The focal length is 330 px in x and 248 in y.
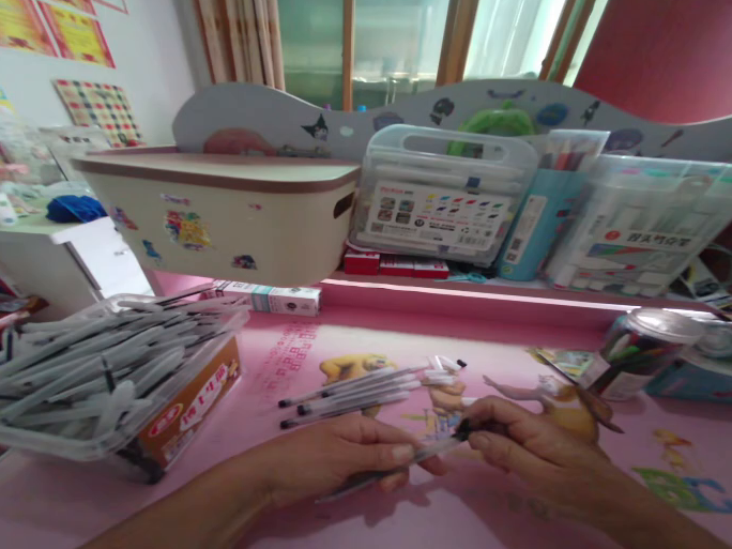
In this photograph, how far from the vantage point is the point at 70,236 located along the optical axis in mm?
728

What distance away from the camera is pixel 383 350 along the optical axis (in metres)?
0.443

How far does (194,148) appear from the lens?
42.9 centimetres

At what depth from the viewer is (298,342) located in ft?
1.490

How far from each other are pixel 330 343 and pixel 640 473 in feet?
1.201

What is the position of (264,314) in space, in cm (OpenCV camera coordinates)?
(-16.4, 8.8, 52.6)

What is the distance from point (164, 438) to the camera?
243 millimetres

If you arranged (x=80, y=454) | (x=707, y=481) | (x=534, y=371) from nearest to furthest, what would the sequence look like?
(x=80, y=454) → (x=707, y=481) → (x=534, y=371)

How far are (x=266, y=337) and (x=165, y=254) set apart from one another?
0.692ft

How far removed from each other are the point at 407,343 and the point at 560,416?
20.7cm

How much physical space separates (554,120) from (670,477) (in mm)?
467

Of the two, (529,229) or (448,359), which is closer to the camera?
(529,229)

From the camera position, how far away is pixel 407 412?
0.340m

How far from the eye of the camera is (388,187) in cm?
35.2

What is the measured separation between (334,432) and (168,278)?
0.344 metres

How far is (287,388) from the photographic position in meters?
0.367

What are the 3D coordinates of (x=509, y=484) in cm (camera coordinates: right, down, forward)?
(12.4, 24.2, 26.5)

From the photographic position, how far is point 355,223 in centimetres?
37.6

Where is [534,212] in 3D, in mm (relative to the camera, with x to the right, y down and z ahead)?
(164, -78, 338)

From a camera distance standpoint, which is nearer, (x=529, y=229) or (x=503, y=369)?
(x=529, y=229)

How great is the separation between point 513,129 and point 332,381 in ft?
1.340

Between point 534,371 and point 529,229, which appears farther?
point 534,371

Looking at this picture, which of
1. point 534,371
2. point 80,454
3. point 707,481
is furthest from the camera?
point 534,371
